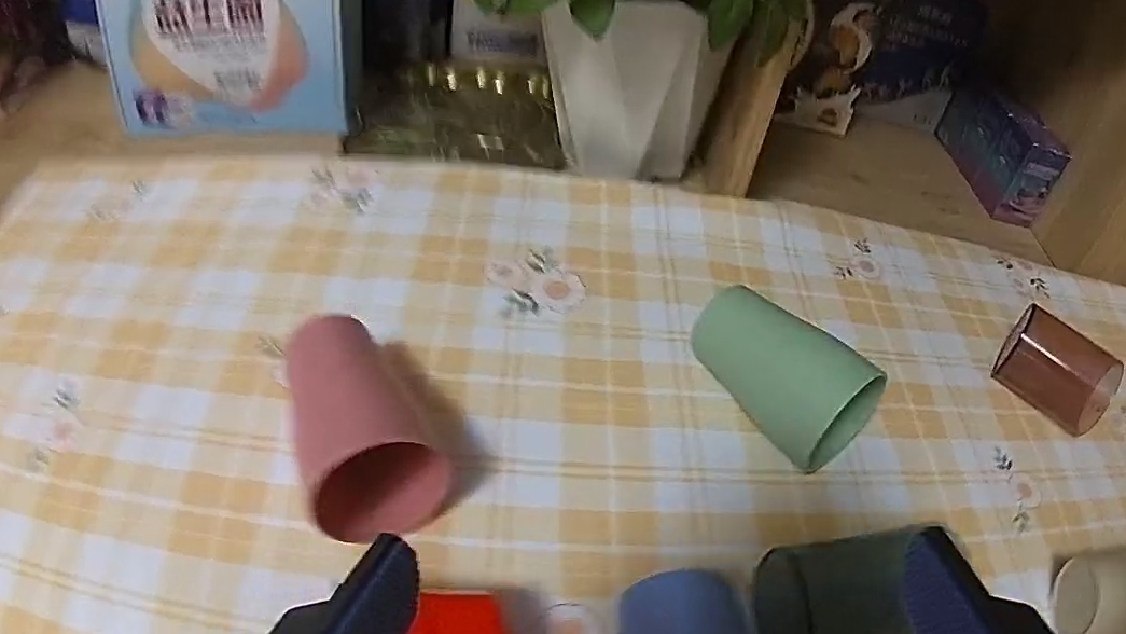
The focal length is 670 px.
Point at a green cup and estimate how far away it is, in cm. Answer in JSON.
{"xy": [808, 391], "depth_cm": 34.7}
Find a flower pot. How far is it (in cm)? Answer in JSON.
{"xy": [635, 91], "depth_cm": 48.5}
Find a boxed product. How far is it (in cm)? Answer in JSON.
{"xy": [227, 2], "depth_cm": 43.3}
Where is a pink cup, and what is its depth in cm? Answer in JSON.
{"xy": [394, 484], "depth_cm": 31.1}
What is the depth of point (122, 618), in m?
0.228
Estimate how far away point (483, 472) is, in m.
0.337
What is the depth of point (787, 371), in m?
0.358
